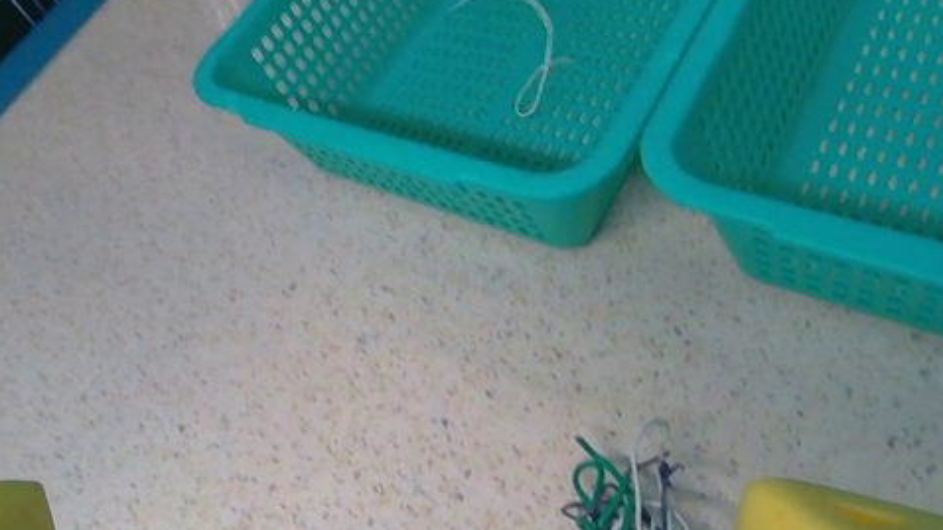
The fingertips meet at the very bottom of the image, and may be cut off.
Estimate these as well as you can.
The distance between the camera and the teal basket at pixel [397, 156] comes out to 36.4 centimetres.
